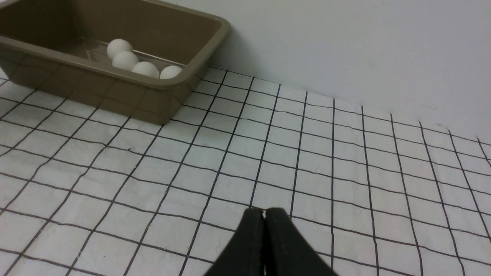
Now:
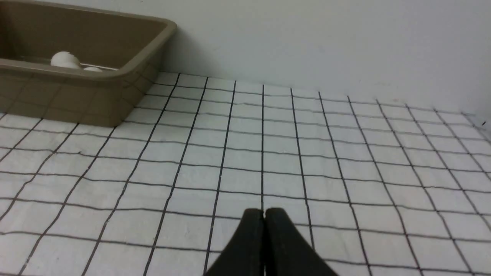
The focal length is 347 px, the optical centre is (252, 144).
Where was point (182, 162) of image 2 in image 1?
[220, 171]
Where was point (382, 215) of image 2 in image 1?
[403, 254]
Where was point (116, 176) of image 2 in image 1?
[160, 179]
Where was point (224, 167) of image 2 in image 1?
[259, 181]
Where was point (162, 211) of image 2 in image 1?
[197, 221]
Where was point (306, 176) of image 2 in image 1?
[335, 202]
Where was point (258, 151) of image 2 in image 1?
[293, 167]
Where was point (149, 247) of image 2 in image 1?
[183, 256]
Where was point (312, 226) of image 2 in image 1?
[334, 257]
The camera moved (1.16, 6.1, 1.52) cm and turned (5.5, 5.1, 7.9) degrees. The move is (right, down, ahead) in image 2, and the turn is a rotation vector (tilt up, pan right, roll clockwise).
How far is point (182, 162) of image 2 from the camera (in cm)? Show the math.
Same point in image 1: (220, 171)
Lens distortion: small
Without the rotation = (220, 171) rotated by (-5.5, -5.1, -7.9) degrees = (194, 212)
Parallax in y = 212 − 162 = 50 px
Pixels from centre = 212 − 144 = 68 px
Depth = (focal length × move down − pixels from centre × move ahead) ÷ parallax = (347 × 6.1 − 68 × 1.52) ÷ 50 = (2116.7 − 103.36) ÷ 50 = 2013.34 ÷ 50 = 40.3 cm
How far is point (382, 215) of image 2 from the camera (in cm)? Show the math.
Same point in image 1: (403, 254)
Lens distortion: small
Without the rotation = (403, 254) rotated by (-5.5, -5.1, -7.9) degrees = (387, 267)
Parallax in y = 267 − 215 = 52 px
Pixels from centre = 267 − 144 = 123 px
Depth = (focal length × move down − pixels from centre × move ahead) ÷ parallax = (347 × 6.1 − 123 × 1.52) ÷ 52 = (2116.7 − 186.96) ÷ 52 = 1929.74 ÷ 52 = 37.1 cm
